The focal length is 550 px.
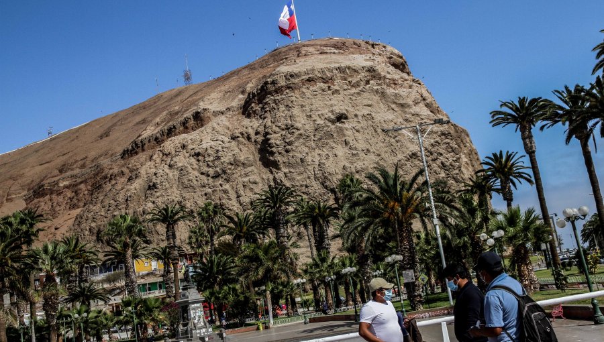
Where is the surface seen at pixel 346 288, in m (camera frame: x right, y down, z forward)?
(4.13, 10.90, 51.34)

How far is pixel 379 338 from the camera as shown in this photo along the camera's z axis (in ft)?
20.1

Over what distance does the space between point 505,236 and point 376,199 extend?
7.37m

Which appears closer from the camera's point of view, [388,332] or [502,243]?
[388,332]

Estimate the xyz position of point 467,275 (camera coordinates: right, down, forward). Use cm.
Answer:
(197, 124, 661)

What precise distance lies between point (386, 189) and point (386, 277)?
709 inches

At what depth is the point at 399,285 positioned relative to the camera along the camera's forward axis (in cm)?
3219

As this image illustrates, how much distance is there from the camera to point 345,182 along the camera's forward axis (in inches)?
2328

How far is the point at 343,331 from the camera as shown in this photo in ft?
90.5

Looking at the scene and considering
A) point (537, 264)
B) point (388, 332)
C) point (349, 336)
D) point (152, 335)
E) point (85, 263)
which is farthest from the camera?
point (537, 264)

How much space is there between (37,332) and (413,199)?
112ft

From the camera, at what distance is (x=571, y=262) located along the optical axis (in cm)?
4556

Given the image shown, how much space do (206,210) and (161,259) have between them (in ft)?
37.4

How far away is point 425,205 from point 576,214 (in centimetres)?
1402

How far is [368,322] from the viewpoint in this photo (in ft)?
20.2

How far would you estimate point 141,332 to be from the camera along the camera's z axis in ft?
149

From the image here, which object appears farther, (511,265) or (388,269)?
(388,269)

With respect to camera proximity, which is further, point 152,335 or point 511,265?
point 152,335

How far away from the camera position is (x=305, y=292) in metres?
68.9

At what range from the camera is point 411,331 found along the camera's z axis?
7.30 m

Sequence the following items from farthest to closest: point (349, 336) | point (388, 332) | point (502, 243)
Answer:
point (502, 243) > point (349, 336) > point (388, 332)

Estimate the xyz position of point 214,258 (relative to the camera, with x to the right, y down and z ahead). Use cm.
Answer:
(-847, 847, 5369)

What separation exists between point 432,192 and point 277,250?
1779 centimetres
